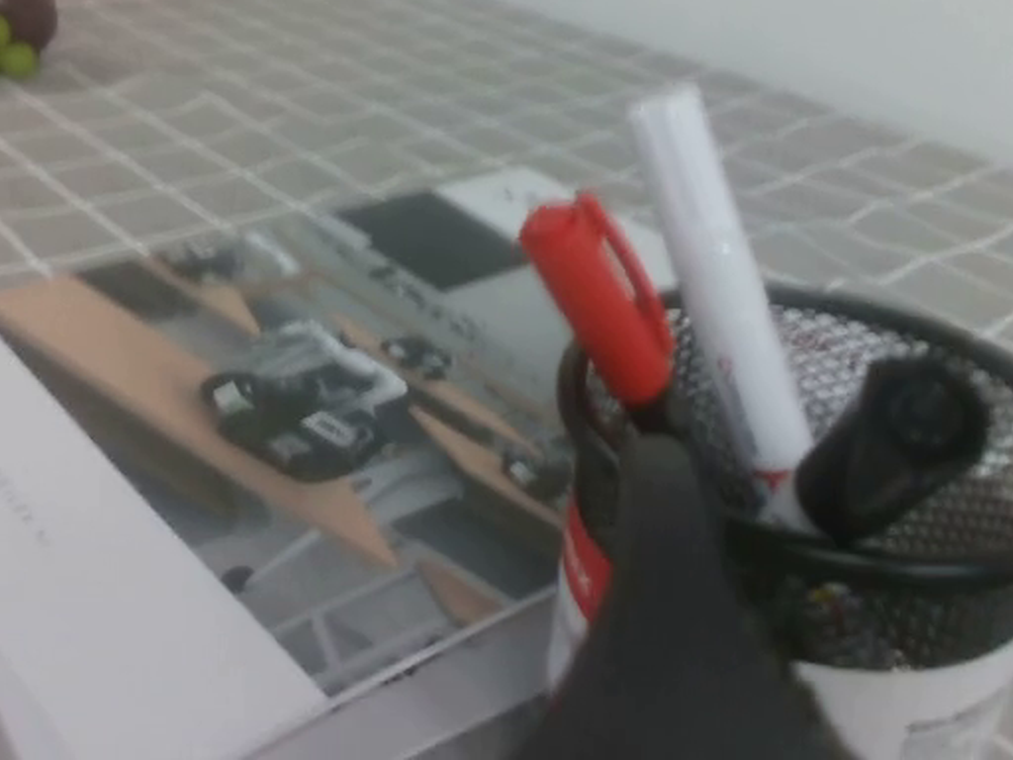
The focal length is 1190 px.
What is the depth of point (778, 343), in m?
0.229
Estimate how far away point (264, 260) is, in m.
0.420
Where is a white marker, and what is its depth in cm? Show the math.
Pixel: (705, 276)
Opposite edges: (683, 304), (762, 277)
Apparent size = √((762 - 683)² + (304 - 277)²) = 83 px
Physical size ≈ 1.5 cm
Depth = focal length × physical size / apparent size = 1190 × 1.5 / 83 = 21.5 cm
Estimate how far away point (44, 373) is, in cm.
34.6
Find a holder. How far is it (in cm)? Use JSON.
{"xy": [913, 612], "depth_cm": 18.2}
